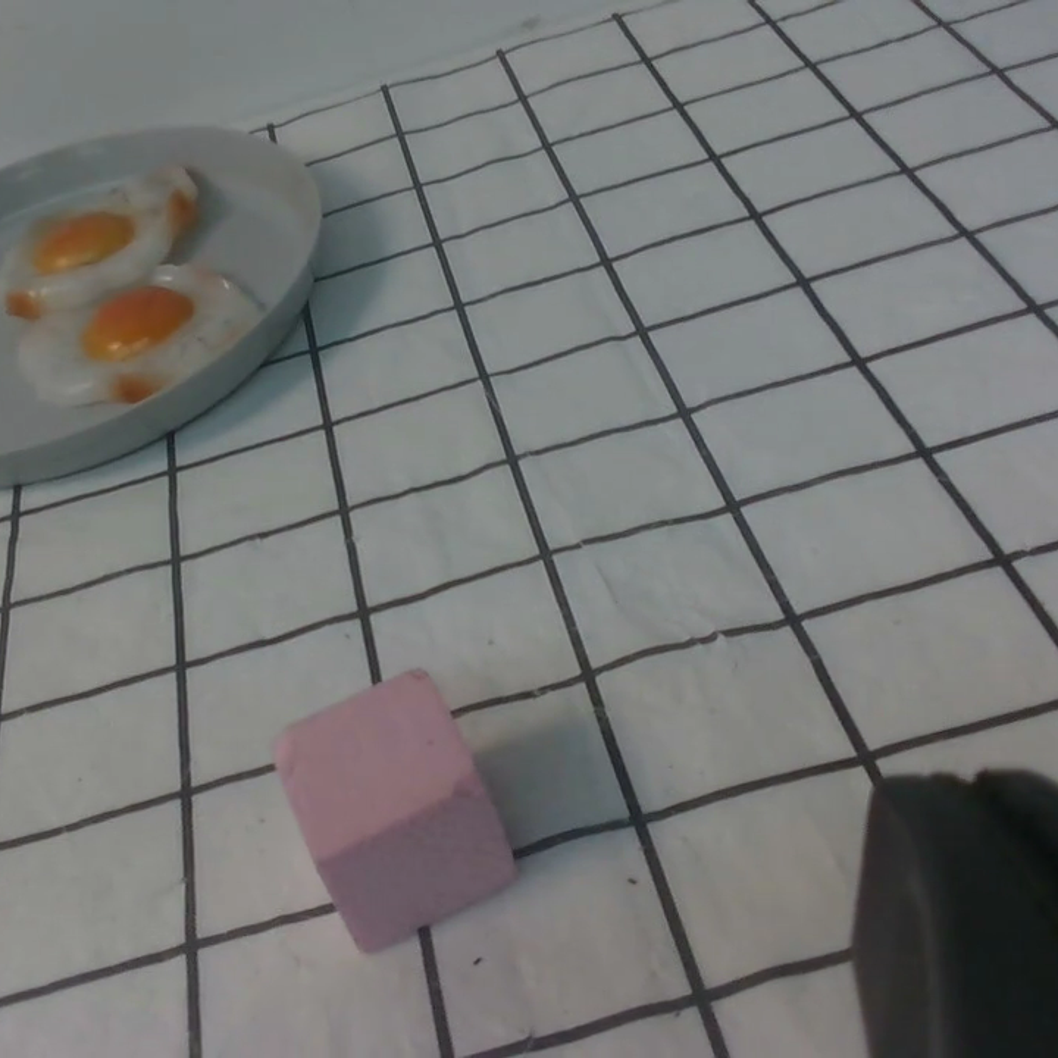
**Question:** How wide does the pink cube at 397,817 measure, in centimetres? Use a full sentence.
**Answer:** The width across the pink cube at 397,817 works out to 3.3 centimetres.

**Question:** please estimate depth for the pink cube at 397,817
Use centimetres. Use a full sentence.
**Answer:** The pink cube at 397,817 sits 24.2 centimetres from the camera.

